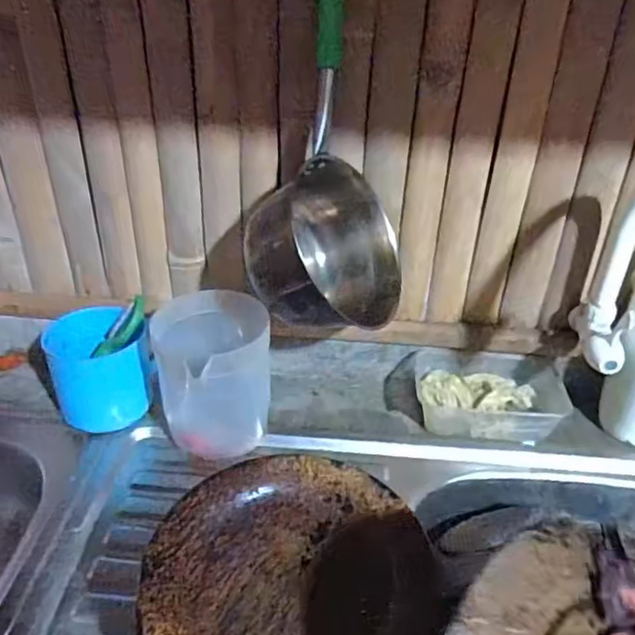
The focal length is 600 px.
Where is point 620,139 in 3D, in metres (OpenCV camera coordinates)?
(0.316, -0.185, 0.628)

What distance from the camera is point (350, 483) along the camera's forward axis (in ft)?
1.540

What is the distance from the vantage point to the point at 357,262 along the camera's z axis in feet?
2.258

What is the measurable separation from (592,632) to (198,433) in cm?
44.4

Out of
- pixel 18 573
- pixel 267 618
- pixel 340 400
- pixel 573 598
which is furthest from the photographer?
pixel 340 400

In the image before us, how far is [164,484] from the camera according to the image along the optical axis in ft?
2.177

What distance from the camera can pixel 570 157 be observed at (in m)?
0.641

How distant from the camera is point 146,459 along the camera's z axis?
0.687m

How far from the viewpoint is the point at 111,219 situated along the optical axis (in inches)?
28.29

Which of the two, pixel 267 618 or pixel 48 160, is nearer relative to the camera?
pixel 267 618

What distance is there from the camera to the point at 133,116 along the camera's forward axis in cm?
64.8

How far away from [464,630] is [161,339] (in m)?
0.435

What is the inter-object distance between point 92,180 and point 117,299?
0.156 metres

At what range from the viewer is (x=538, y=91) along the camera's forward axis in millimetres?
612

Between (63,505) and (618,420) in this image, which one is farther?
(618,420)

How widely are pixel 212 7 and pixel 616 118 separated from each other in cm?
42.1

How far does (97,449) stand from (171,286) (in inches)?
8.29

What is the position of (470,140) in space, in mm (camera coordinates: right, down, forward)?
(163, -188, 643)

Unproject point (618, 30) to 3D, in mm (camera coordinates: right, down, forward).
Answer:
(291, -276, 582)

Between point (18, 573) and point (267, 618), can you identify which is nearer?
point (267, 618)

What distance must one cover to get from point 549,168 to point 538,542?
44.7cm

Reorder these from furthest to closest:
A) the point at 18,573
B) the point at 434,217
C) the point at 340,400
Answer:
the point at 340,400
the point at 434,217
the point at 18,573

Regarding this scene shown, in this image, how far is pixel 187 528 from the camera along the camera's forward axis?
17.06 inches
